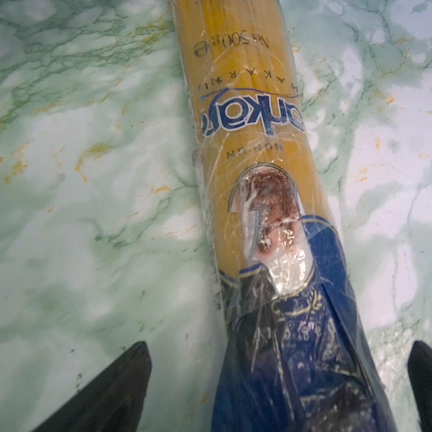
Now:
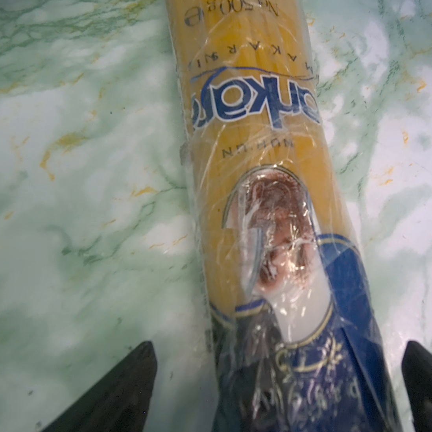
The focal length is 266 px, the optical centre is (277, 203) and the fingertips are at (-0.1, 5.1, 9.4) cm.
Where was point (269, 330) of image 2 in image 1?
[266, 285]
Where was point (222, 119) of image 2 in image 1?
[226, 129]
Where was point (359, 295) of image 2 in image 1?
[335, 262]
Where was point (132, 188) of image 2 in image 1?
[150, 187]
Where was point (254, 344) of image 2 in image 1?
[254, 297]
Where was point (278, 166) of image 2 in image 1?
[271, 164]
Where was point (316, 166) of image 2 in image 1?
[301, 164]
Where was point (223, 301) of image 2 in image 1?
[230, 268]
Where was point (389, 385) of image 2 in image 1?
[359, 328]
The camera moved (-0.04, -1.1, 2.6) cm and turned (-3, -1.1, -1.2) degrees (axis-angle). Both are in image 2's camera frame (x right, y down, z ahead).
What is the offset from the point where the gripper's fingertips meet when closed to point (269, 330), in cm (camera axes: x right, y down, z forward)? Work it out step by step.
Same point in image 1: (266, 285)
Lens distortion: small
With the camera's turn undone = (266, 285) rotated by (3, 1.1, 1.2) degrees = (270, 270)
Parallax in y = 270 − 330 = -60 px
Pixels from centre = 270 − 203 = 67 px
Depth = (focal length × move down − pixels from centre × move ahead) ÷ parallax = (266 × (-1.1) − 67 × 2.6) ÷ (-60) = (-292.6 − 174.2) ÷ (-60) = -466.8 ÷ (-60) = 7.8 cm
Right of the camera ≈ -0.2 cm
Down from the camera ≈ 3.5 cm
From the fingertips = (right, down, depth) − fingertips = (-0.2, 3.5, 7.8) − (-0.1, 5.1, 9.4) = (-0.1, -1.6, -1.6) cm
Is that point where the fingertips would close? no
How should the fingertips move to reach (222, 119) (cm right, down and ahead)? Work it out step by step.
Same point in image 1: (226, 129)
Lens distortion: small
With the camera's turn undone = (226, 129) rotated by (3, 1.1, 1.2) degrees = (232, 113)
Parallax in x = 232 − 222 = 10 px
Pixels from centre = 232 − 277 = -45 px
Depth = (focal length × move right − pixels from centre × move ahead) ÷ parallax = (266 × (-0.04) − (-45) × 2.6) ÷ 10 = (-10.64 − (-117)) ÷ 10 = 106.36 ÷ 10 = 10.6 cm
Right of the camera ≈ -2.2 cm
Down from the camera ≈ -3.1 cm
From the fingertips = (right, down, depth) − fingertips = (-2.2, -3.1, 10.6) − (-0.1, 5.1, 9.4) = (-2.1, -8.2, 1.2) cm
Is that point where the fingertips would close? no
